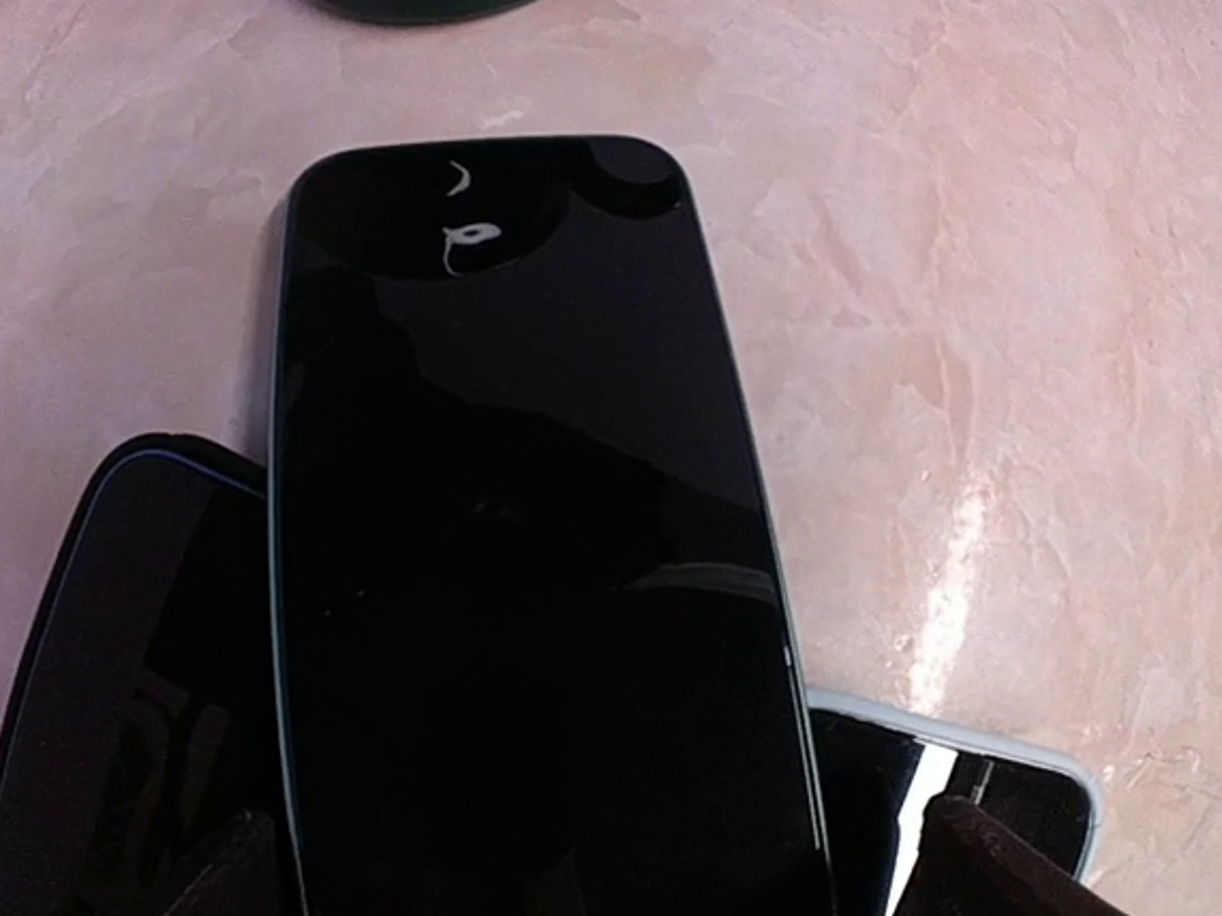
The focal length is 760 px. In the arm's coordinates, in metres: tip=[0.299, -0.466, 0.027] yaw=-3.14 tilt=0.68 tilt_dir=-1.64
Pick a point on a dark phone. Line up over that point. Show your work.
Dark phone: pixel (553, 780)
Going straight down, the gripper lands at: (600, 857)
Offset right in the picture ≈ -0.007 m
Offset up in the picture ≈ 0.012 m
Picture right, in the arm's axes = (cos(yaw), sin(yaw)) = (cos(-3.14), sin(-3.14)) = (-1.000, -0.002)
Picture up, in the arm's axes = (-sin(yaw), cos(yaw)) = (0.002, -1.000)
Move = offset right * picture right + offset up * picture up = -0.007 * (-1.000, -0.002) + 0.012 * (0.002, -1.000) = (0.007, -0.012) m
Goal = tip + move = (0.299, -0.466) + (0.007, -0.012) = (0.306, -0.478) m
Length of the move = sqrt(0.007^2 + (-0.012)^2) = 0.014 m
Lined up before moving (within 0.02 m)? 0.014 < 0.02, so yes
